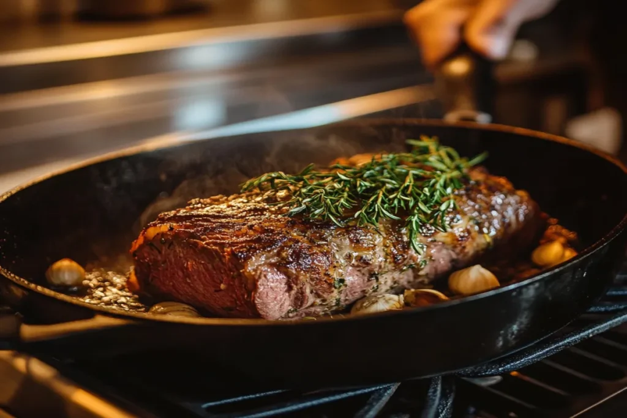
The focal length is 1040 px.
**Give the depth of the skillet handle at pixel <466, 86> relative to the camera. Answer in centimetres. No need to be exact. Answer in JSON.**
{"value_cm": 63}

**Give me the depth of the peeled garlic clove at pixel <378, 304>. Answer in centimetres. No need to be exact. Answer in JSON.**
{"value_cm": 47}

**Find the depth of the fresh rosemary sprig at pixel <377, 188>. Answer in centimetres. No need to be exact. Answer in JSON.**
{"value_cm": 51}

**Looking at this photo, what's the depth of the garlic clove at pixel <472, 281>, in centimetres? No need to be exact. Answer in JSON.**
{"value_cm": 50}

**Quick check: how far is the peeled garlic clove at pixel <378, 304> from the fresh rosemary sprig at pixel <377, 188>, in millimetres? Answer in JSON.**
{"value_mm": 67}

